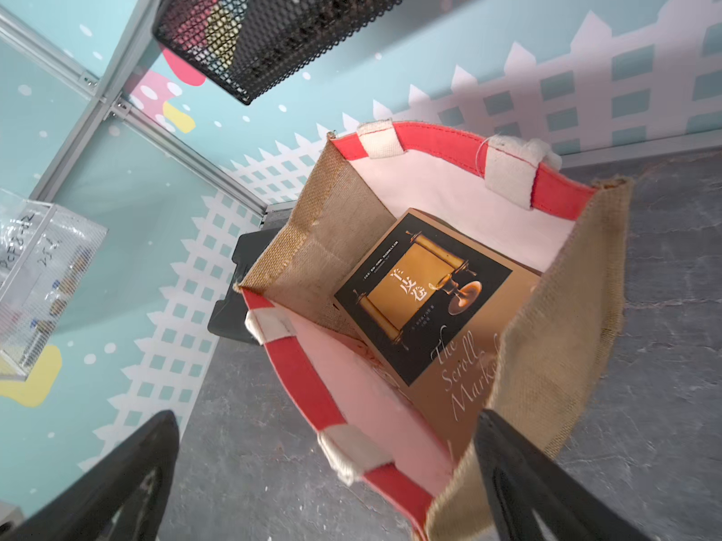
Input: What's the depth to the spot at (662, 412)?
Output: Approximately 29.6 centimeters.
Input: How far from the camera would you say the spot at (368, 272) is?
Output: 36.8 centimeters.
Input: black-and-tan book visible? Reply YES or NO.
Output: YES.
